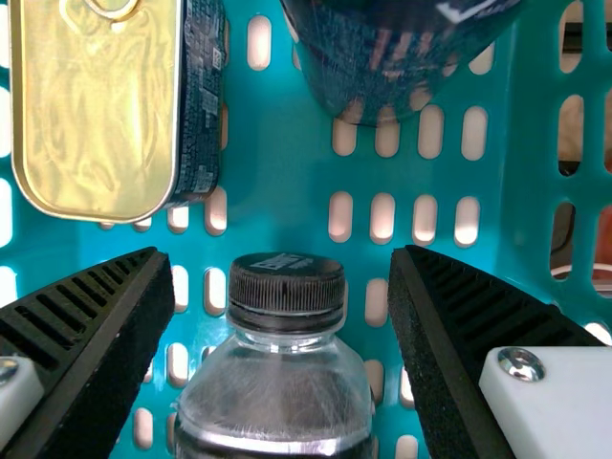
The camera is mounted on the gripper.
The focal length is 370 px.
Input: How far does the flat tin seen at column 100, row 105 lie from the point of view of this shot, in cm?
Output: The flat tin seen at column 100, row 105 sits about 11.6 cm away.
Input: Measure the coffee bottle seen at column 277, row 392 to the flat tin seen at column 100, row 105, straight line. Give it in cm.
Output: I get 10.3 cm.
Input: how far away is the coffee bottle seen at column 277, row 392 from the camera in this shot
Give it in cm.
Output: It's 10.9 cm away.
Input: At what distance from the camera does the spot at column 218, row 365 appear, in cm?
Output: Estimated at 11.9 cm.
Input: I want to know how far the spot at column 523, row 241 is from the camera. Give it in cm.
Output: It's 14.1 cm away.
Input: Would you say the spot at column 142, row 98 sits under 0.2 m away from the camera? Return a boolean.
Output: True
